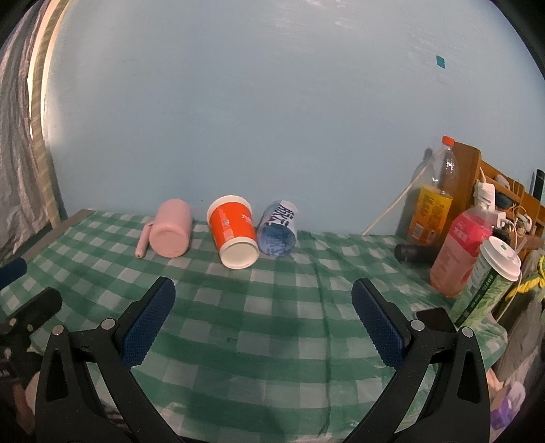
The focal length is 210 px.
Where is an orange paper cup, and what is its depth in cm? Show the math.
Position in the image: (230, 214)
Edge pixels: (213, 236), (254, 228)
Size in pixels = sqrt((254 - 213)**2 + (236 - 228)**2) = 42 px
Actual size ~ 6.8 cm
Distance = focal length * actual size / size in pixels = 210 * 6.8 / 42 = 34.0 cm
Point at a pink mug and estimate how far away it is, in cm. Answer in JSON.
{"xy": [167, 234], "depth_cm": 31.6}
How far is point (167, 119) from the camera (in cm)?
36.9
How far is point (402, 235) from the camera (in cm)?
45.7
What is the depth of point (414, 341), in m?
0.05
